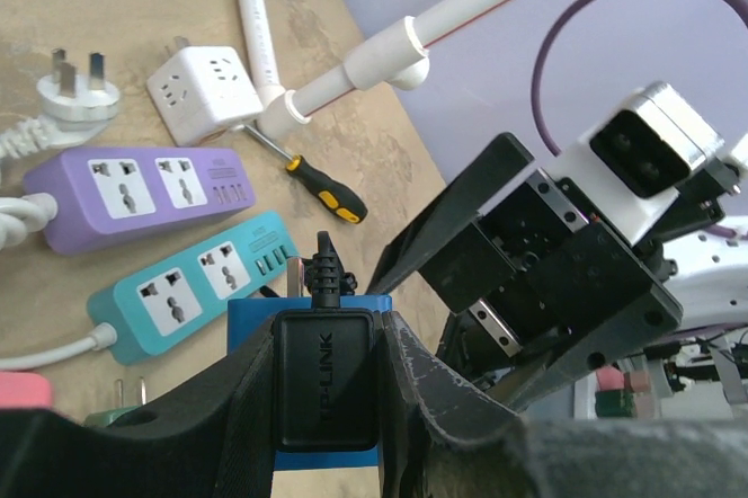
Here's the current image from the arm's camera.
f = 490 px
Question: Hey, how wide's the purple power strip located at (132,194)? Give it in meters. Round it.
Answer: 0.05 meters

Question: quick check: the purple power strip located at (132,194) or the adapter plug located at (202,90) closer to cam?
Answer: the purple power strip

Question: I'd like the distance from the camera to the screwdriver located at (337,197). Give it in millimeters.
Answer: 490 millimeters

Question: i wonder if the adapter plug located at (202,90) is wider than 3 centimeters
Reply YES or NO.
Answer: YES

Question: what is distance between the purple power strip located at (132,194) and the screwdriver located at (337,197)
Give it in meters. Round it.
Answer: 0.24 meters

